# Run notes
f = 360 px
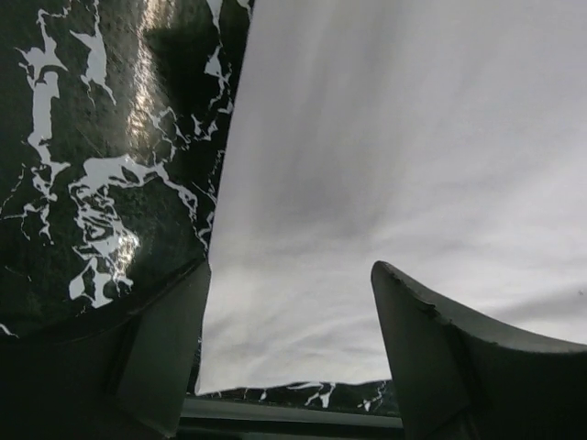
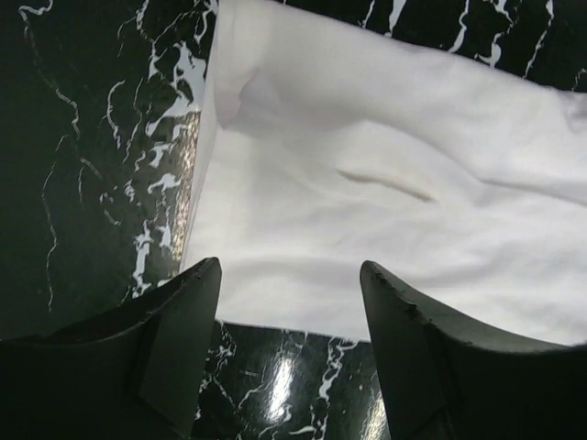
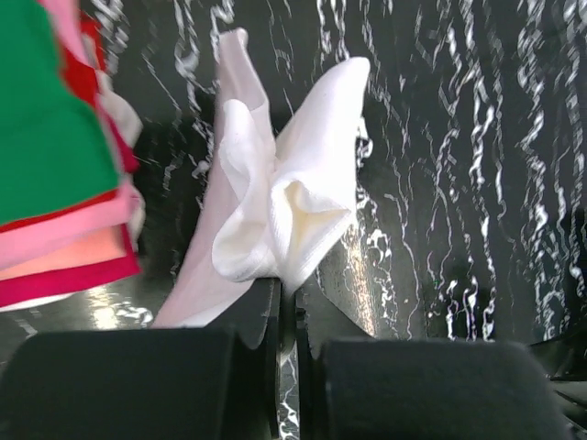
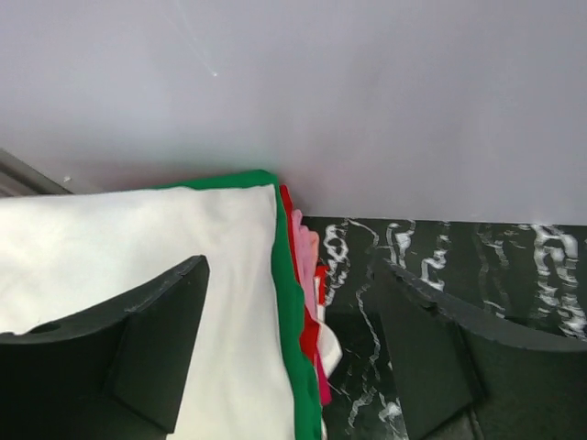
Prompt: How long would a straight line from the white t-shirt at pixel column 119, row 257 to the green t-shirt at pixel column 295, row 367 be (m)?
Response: 0.139 m

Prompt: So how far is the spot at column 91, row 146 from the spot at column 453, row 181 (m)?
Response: 0.313 m

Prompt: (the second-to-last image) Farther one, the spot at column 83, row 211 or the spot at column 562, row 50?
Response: The spot at column 562, row 50

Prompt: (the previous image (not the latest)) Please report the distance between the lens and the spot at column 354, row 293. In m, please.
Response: 0.444 m

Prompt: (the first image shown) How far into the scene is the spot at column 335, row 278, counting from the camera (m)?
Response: 0.178 m

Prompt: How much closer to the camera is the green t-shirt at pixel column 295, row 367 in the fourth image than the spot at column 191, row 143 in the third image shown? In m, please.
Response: 0.134 m

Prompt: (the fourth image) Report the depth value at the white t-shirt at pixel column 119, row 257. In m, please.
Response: 0.244 m

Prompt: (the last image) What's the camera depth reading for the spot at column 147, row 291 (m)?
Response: 0.104 m

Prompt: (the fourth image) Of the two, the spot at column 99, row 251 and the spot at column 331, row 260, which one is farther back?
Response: The spot at column 331, row 260

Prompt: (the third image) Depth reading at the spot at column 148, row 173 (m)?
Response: 0.345 m

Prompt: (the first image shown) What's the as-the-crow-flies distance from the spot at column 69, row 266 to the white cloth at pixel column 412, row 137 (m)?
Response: 0.156 m

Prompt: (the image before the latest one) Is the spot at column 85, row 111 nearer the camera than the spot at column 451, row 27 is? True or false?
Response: True

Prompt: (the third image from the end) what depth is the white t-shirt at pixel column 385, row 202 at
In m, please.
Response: 0.232 m

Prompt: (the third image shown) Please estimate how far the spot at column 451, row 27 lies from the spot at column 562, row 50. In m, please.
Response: 0.230 m

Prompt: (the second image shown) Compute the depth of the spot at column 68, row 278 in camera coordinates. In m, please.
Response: 0.253 m

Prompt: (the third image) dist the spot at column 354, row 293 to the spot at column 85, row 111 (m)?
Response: 0.346 m

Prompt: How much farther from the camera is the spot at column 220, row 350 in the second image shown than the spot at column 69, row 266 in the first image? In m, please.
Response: 0.125 m

